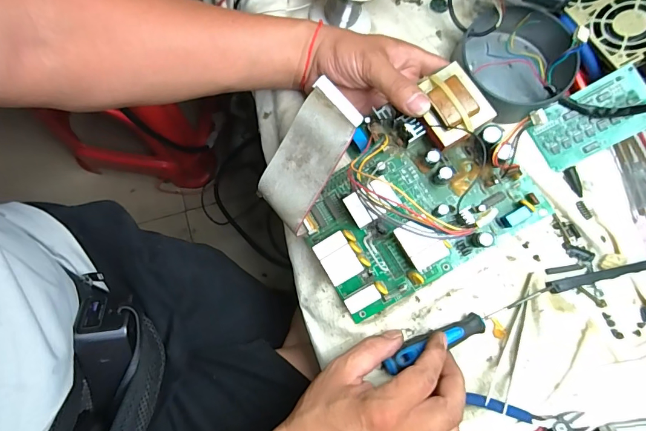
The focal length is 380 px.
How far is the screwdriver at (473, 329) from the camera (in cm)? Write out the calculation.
Opposite edges: (381, 367), (548, 287)
Physical size parallel to the image plane ≈ 16.1 cm
Apparent size = √((548 - 381)² + (367 - 287)²) = 185 px
Depth = focal length × physical size / apparent size = 380 × 16.1 / 185 = 33.1 cm
